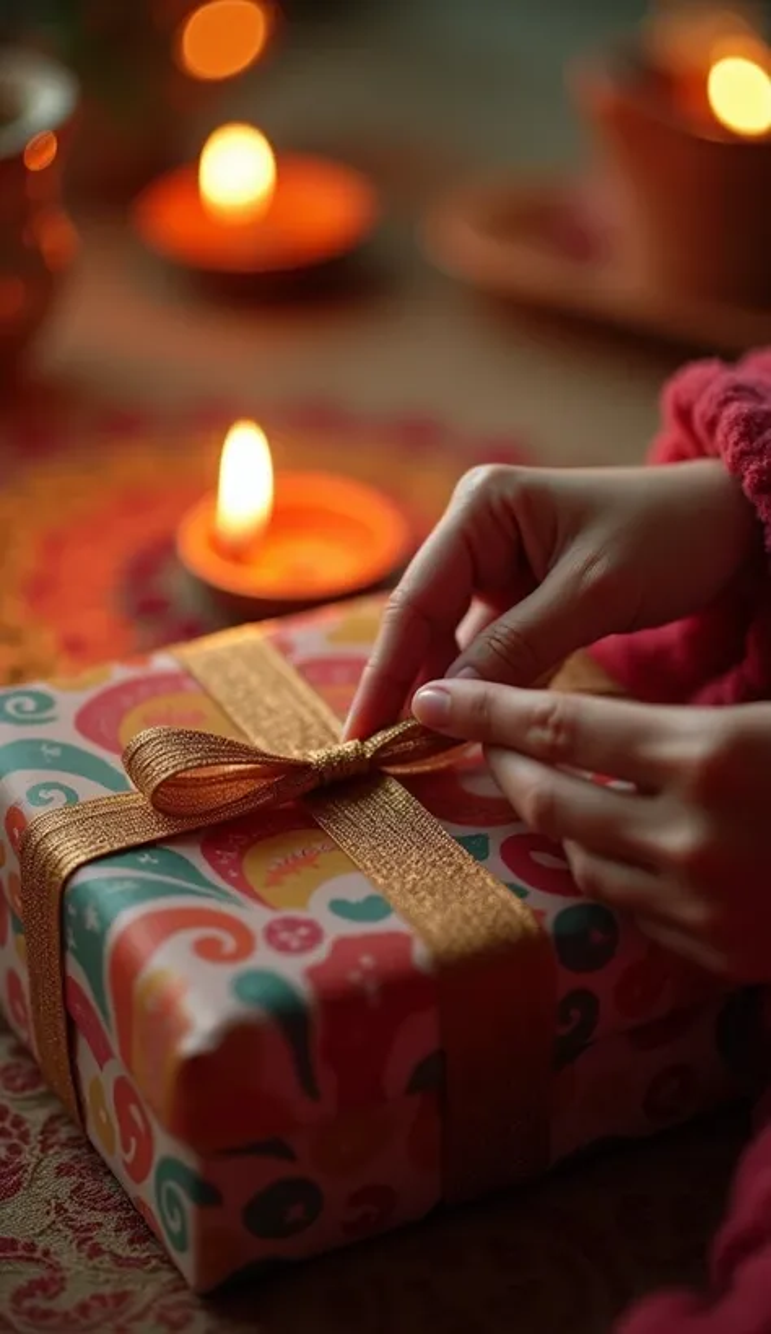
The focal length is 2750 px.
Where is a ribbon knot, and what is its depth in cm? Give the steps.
Location: (264, 773)
Edge pixels: (130, 776), (456, 750)
Apparent span = √((456 - 130)² + (776 - 750)²) = 327 px
Actual span ≈ 6.8 cm
Distance from the camera = focal length × actual span / apparent span = 2750 × 6.8 / 327 = 57.2 cm
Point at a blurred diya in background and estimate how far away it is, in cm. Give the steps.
Location: (254, 209)
Edge pixels: (134, 212), (374, 209)
Apparent span = √((374 - 134)² + (212 - 209)²) = 240 px
Actual span ≈ 8.1 cm
Distance from the camera = focal length × actual span / apparent span = 2750 × 8.1 / 240 = 92.8 cm
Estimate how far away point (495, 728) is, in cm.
56.9
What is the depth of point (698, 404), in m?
0.64
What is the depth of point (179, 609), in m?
0.73
